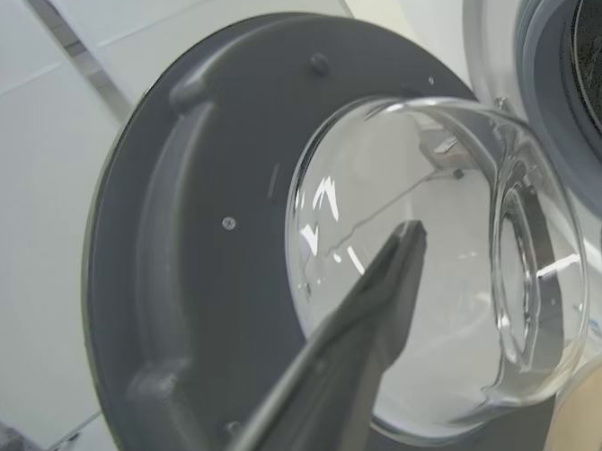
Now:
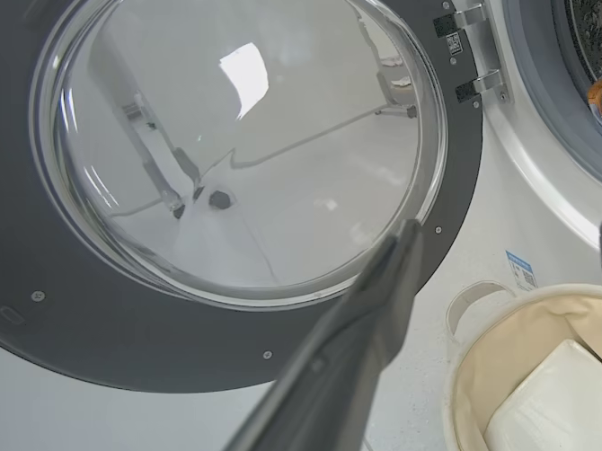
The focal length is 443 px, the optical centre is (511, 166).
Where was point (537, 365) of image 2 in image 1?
out of view
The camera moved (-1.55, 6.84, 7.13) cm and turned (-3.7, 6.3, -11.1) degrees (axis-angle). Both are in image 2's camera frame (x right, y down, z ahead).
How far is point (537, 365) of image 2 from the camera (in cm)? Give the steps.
Match in image 1: out of view, so can't triangulate
Estimated depth ≈ 51.4 cm
